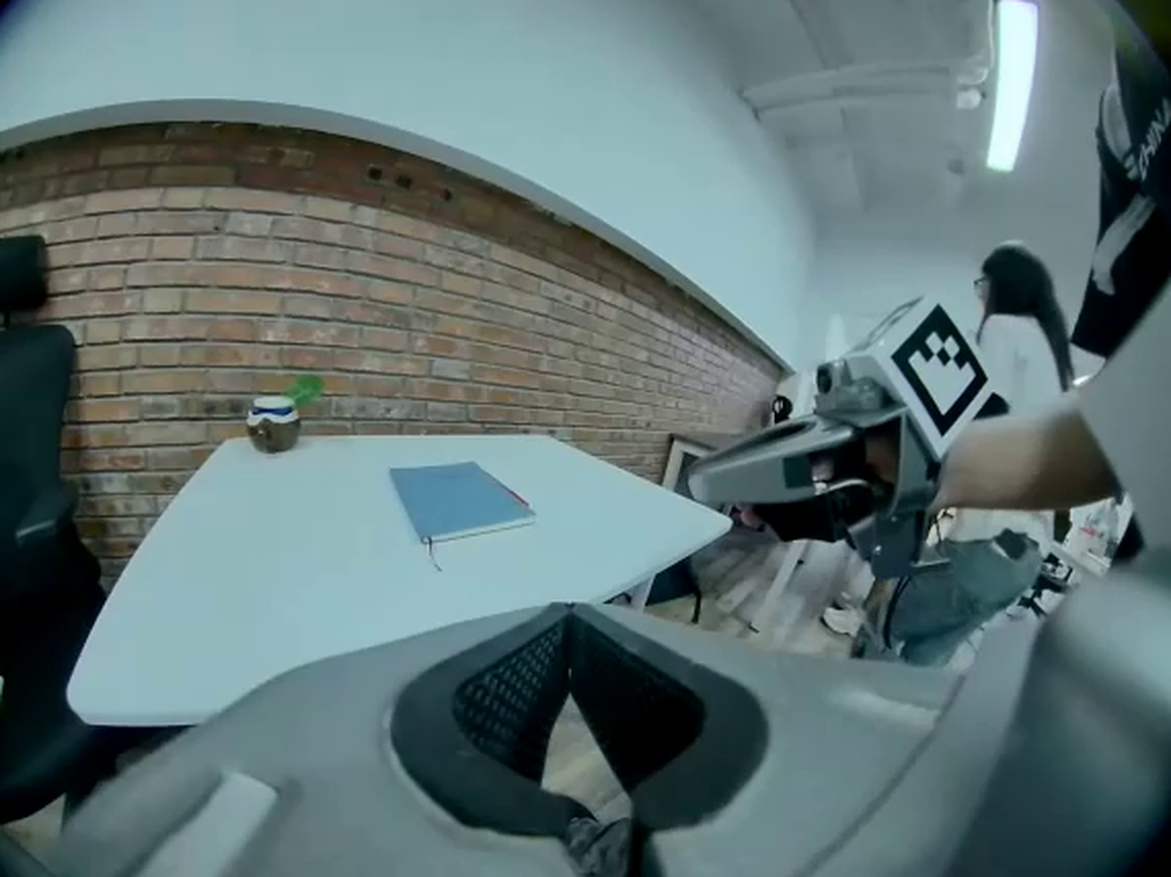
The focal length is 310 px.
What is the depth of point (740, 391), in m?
2.09
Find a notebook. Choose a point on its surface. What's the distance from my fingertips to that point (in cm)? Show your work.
Where the fingertips would meet: at (592, 594), depth ~ 11.0 cm
Notebook: at (463, 500), depth ~ 41.0 cm
Forward = object depth - fingertip depth = 41.0 - 11.0 = 30.0 cm
Right of the fingertips ~ -15.6 cm
Down from the fingertips ~ 1.3 cm
Straight-line distance = sqrt(forward**2 + right**2 + down**2) = sqrt(30.0**2 + (-15.6)**2 + 1.3**2) = 33.8 cm
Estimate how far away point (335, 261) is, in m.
0.56
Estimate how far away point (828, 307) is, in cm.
226.9
